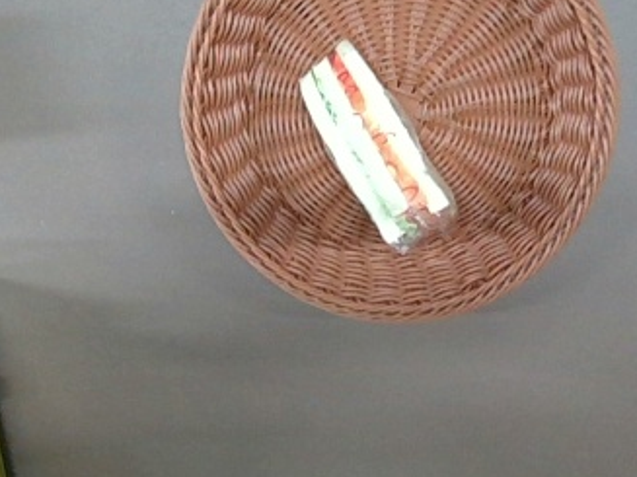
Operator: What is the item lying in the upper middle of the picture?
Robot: It's a sandwich in clear wrapping.
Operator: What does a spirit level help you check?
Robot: It helps you check whether a surface is perfectly horizontal or vertical.
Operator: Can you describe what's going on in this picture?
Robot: A round, brown woven basket sits on a plain grey surface, with a wrapped sandwich with white bread and red and green filling lying inside it. The top of the basket is cut off by the edge of the picture, and a bit of something dark and yellow-green shows at the lower left corner.
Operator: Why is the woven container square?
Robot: It isn't square; the woven container is round.
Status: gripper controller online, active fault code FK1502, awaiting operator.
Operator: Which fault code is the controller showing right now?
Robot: FK1502
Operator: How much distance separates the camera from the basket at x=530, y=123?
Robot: 0.550 m
